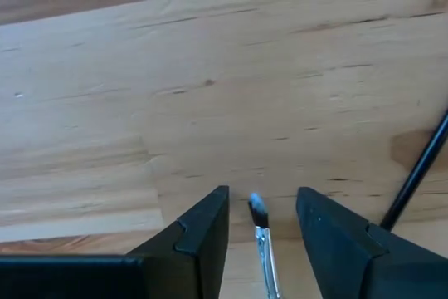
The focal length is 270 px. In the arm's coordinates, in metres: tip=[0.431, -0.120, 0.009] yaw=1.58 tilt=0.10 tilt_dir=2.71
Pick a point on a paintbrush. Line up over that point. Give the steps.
Paintbrush: pixel (256, 204)
Spot straight below the gripper: (263, 198)
Gap right in the picture: about -0.003 m
Gap up in the picture: about -0.002 m
Picture right, in the arm's axes = (cos(yaw), sin(yaw)) = (cos(1.58), sin(1.58)) = (-0.009, 1.000)
Picture up, in the arm's axes = (-sin(yaw), cos(yaw)) = (-1.000, -0.009)
Move = gap right * picture right + gap up * picture up = -0.003 * (-0.009, 1.000) + (-0.002) * (-1.000, -0.009) = (0.002, -0.003) m
Goal = tip + move = (0.431, -0.120) + (0.002, -0.003) = (0.433, -0.123) m
Length of the move = sqrt(0.002^2 + (-0.003)^2) = 0.004 m
Lined up already (within 0.02 m)? 0.004 < 0.02, so yes
